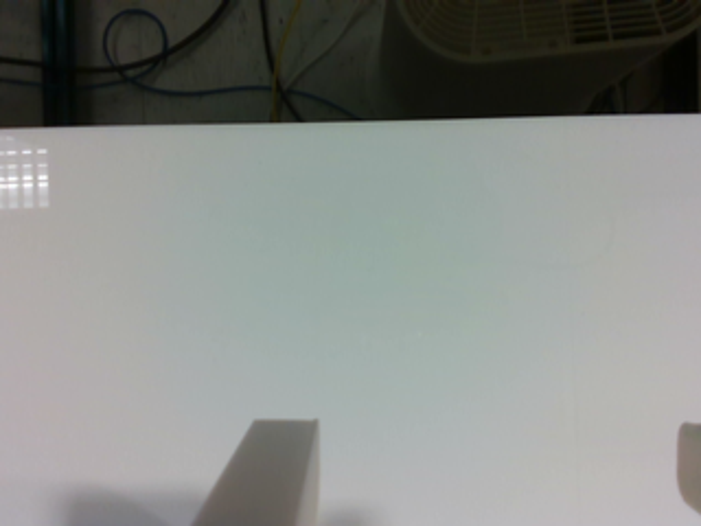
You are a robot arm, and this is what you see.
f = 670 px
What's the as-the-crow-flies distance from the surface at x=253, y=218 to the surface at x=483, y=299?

Straight line: 110 millimeters.

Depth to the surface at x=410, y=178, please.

302 millimeters from the camera.

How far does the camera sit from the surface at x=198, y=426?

The depth is 303 millimeters.

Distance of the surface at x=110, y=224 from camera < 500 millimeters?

Yes

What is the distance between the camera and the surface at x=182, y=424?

303 millimeters, roughly.

